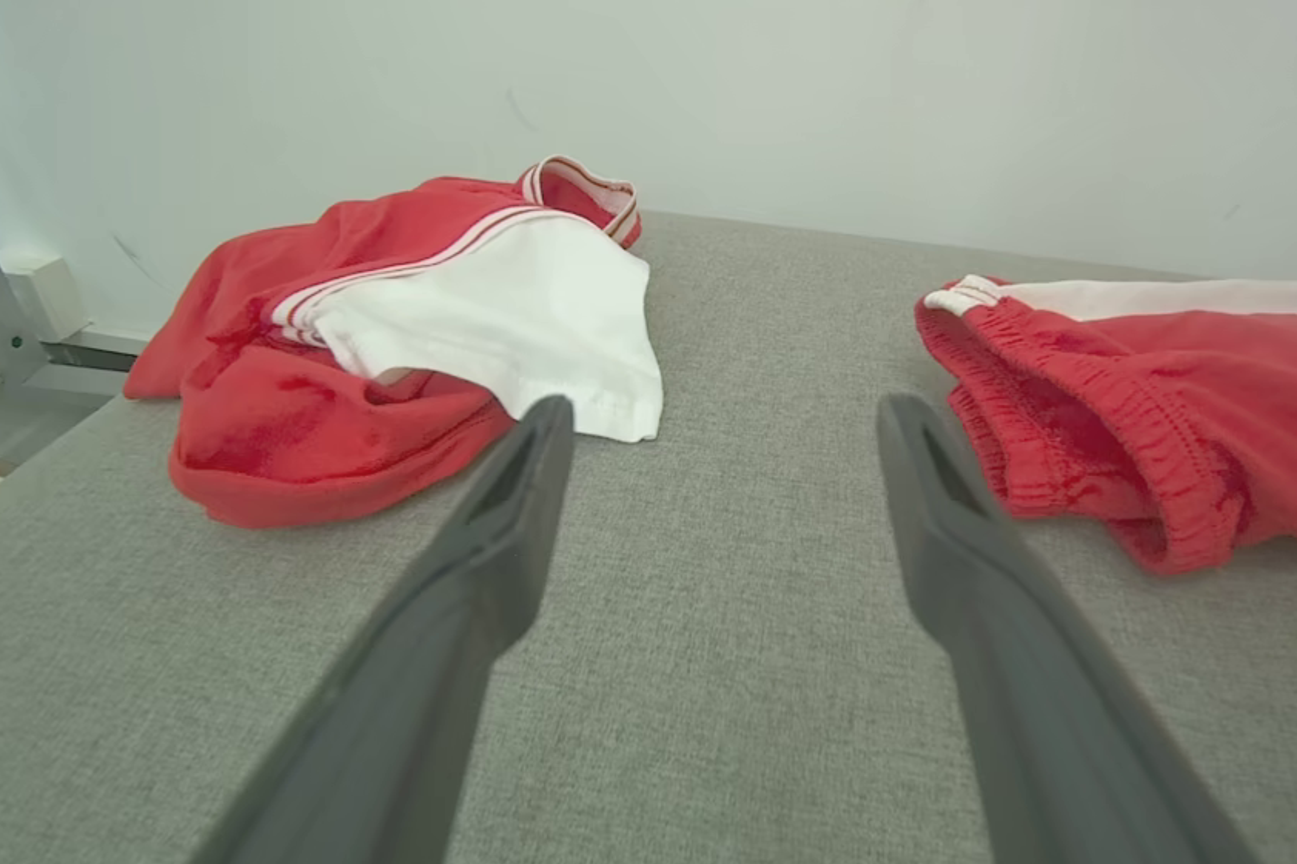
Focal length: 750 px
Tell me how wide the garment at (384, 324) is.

Approximately 6.5 in.

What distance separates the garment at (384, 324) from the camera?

Approximately 9.9 in.

